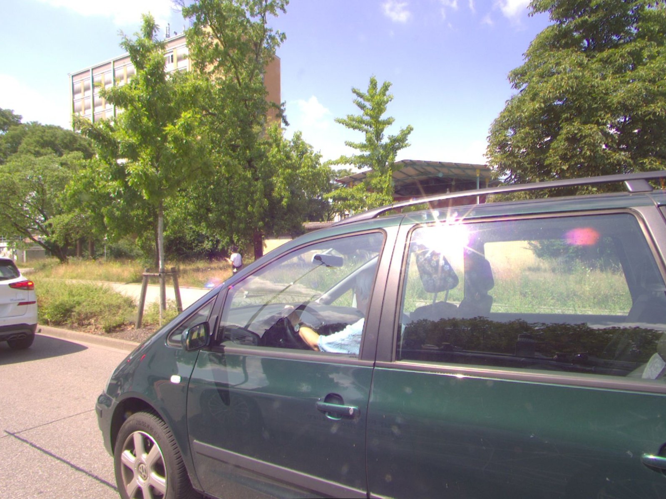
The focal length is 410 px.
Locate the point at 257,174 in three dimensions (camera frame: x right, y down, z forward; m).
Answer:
(-3.62, -3.49, 19.93)

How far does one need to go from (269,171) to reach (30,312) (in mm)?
16447

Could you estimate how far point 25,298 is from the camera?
656 centimetres

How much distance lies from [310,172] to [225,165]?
8938mm

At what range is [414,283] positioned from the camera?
1.65 meters

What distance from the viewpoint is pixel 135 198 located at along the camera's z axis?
7.68m

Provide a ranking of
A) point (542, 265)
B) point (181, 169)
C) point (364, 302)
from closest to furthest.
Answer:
point (542, 265)
point (364, 302)
point (181, 169)

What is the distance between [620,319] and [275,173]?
1839 centimetres

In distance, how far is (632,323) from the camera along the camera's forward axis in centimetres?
241

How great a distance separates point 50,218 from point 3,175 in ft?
12.2

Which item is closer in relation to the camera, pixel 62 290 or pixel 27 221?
pixel 62 290

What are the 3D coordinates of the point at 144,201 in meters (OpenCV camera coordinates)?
(-3.53, -0.86, 7.71)

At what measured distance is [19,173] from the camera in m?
27.0

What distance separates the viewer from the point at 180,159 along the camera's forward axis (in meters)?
7.24

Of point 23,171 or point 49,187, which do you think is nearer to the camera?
point 49,187

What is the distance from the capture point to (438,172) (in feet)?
155

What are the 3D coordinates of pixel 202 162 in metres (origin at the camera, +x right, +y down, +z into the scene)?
(-2.63, -1.69, 8.33)

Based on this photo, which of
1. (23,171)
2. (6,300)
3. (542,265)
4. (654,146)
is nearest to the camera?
(542,265)

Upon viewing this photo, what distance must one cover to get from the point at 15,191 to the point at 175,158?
29.9m

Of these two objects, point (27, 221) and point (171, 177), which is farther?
point (27, 221)

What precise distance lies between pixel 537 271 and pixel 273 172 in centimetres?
1912

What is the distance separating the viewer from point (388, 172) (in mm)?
16474

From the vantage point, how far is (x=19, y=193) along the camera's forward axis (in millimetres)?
28252
